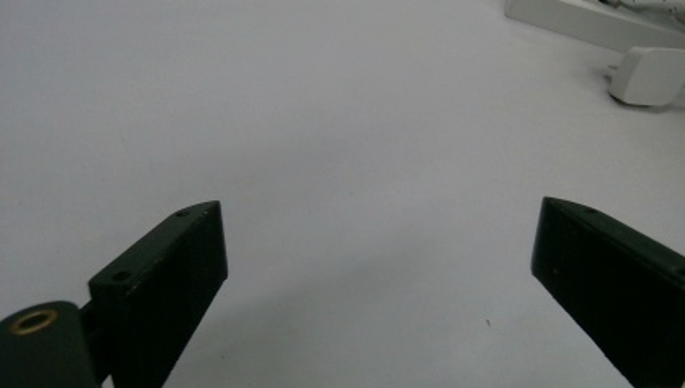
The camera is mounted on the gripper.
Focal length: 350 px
How much more distant from the viewpoint is the spot at pixel (462, 21) than the spot at pixel (273, 369)? No need to be exact. Write numbers in words.
seventeen centimetres
How much more distant from the viewpoint is the spot at pixel (331, 138) than the spot at pixel (238, 322)? No need to be exact. Write numbers in words.
six centimetres
How much more distant from the viewpoint is the spot at pixel (467, 165) than the spot at pixel (186, 220)? No need to be exact. Write numbers in words.
eleven centimetres
What's the distance from my viewpoint to the spot at pixel (506, 328)? No need to be exact. Write numbers in words.
fourteen centimetres
need distance the spot at pixel (238, 322) to the spot at pixel (331, 138)
No need to be exact. Write numbers in words.
ten centimetres
